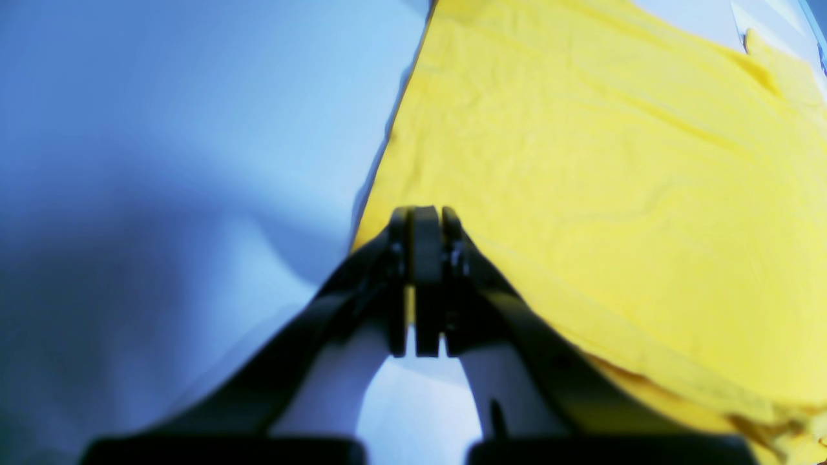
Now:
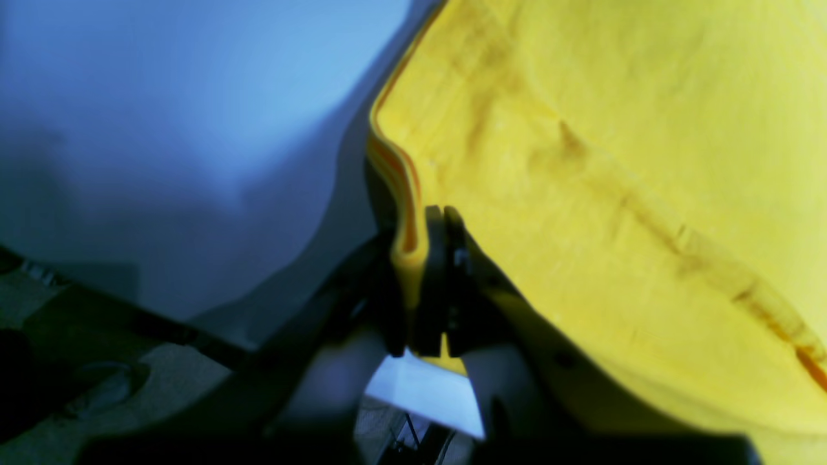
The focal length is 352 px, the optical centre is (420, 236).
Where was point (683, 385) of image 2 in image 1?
out of view
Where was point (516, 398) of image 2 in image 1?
on the gripper
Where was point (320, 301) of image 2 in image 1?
on the gripper
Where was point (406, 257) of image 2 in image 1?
moved
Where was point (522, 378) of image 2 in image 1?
on the gripper
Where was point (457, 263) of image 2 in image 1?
on the gripper
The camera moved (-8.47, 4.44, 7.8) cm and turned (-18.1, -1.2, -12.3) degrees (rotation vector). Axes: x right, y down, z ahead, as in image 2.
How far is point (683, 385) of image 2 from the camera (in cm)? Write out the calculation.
Match in image 1: out of view, so can't triangulate
Depth ≈ 15.3 cm
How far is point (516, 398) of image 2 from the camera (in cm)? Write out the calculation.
Match in image 1: it moves with the camera, so can't triangulate
Depth ≈ 6.5 cm
